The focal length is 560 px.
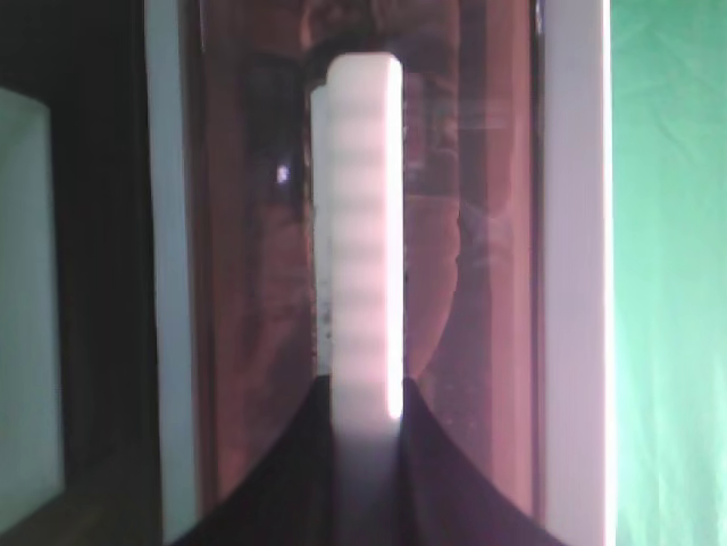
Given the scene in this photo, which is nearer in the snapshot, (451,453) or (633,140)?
(451,453)

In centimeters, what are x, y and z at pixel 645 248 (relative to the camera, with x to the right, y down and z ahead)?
(15.0, -0.2, 30.2)

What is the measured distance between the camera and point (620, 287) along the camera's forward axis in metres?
0.304

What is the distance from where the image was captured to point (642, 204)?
0.986 feet

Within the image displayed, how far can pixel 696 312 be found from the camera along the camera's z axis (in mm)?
302

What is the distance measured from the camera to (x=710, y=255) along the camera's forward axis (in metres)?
0.299

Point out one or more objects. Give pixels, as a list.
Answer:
- white bar handle (359, 226)

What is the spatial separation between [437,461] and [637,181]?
264mm

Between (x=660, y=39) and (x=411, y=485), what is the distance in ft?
0.980

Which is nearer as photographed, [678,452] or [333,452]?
[333,452]

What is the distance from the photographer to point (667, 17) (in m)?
0.293

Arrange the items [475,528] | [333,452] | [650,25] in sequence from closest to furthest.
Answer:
[475,528]
[333,452]
[650,25]

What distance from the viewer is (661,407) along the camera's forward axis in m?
0.308

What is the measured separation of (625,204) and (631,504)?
6.52 inches

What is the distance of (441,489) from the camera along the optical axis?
2.99 inches

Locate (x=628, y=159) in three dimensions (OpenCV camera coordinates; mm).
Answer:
(140, -49, 299)

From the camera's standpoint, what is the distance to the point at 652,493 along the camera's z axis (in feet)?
1.016

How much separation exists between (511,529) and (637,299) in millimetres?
271
